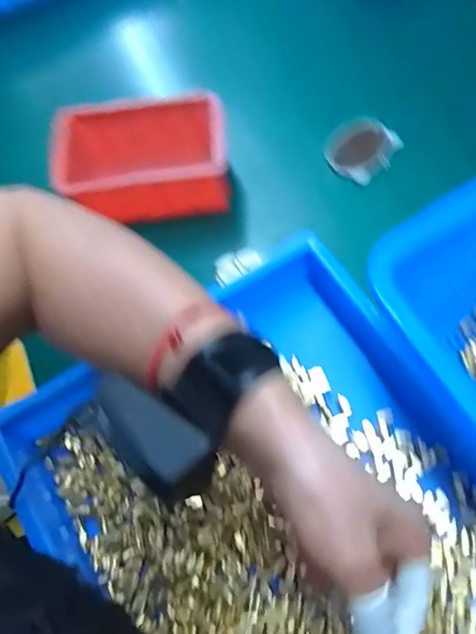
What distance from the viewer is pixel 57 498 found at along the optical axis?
0.373 meters

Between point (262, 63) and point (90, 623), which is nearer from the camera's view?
point (90, 623)

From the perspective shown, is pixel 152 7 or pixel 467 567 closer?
pixel 467 567

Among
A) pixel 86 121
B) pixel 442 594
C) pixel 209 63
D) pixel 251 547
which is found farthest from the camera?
pixel 209 63

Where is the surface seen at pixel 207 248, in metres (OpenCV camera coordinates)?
(-0.024, -0.065, 0.552)

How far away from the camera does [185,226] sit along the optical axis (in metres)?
0.526

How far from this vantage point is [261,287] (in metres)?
0.396

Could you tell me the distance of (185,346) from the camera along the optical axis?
23.9cm

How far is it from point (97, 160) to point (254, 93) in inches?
21.21

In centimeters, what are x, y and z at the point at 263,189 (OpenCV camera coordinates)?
(7.8, -26.9, 114.9)

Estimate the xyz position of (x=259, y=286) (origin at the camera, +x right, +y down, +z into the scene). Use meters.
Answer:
(0.023, -0.019, 0.395)

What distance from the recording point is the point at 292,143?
1086mm

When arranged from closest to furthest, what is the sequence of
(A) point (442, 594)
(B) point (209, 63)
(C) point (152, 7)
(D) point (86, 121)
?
(A) point (442, 594) → (D) point (86, 121) → (C) point (152, 7) → (B) point (209, 63)

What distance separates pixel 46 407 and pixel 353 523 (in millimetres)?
271

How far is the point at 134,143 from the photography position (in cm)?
52.6

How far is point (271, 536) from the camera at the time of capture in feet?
1.047

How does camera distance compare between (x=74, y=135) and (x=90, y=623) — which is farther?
(x=74, y=135)

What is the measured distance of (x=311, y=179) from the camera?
116.9cm

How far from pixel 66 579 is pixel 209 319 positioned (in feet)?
0.439

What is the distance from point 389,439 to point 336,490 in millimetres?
155

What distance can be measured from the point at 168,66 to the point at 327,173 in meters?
0.470

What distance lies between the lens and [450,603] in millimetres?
270

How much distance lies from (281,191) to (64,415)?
0.886 metres
